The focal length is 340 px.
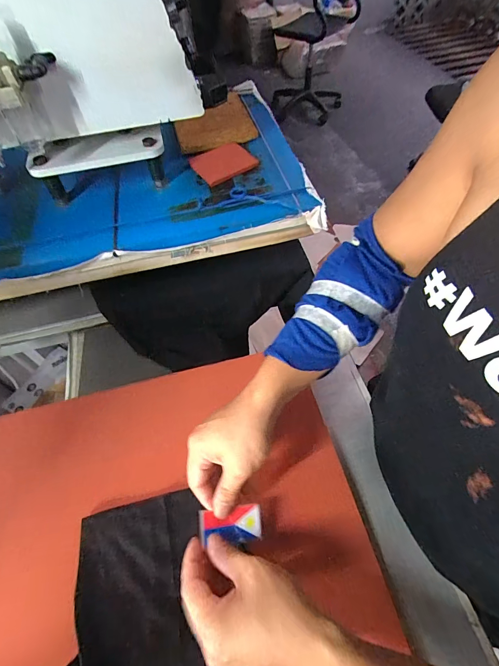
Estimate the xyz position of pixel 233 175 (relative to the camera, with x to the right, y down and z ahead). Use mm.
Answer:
(-26, -258, 552)

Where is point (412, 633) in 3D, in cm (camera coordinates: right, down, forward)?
(16.6, 30.4, 36.3)

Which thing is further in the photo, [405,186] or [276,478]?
[276,478]

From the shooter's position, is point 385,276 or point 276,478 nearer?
point 385,276

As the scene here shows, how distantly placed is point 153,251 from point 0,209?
0.307 m

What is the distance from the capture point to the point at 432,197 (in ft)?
0.898

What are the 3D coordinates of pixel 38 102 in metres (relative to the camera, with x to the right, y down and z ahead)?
(-0.258, -0.283, 0.408)

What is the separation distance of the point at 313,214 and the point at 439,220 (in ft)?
0.804

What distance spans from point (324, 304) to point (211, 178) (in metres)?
0.317

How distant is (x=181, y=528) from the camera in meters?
0.404

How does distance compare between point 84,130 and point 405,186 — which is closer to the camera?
point 405,186

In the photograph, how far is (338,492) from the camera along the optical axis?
424mm

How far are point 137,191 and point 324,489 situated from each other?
492mm

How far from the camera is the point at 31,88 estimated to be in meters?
0.391

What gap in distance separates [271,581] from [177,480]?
0.174 m

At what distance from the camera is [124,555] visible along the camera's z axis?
0.391 m

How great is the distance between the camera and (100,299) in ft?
1.851

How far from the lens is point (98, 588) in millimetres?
371

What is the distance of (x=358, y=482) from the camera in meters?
0.438

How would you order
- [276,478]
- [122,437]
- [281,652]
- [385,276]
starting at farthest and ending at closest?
[122,437] → [276,478] → [385,276] → [281,652]

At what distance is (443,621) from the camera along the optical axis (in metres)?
0.369

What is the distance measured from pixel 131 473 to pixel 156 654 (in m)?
0.177

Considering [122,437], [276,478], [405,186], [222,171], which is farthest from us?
[222,171]
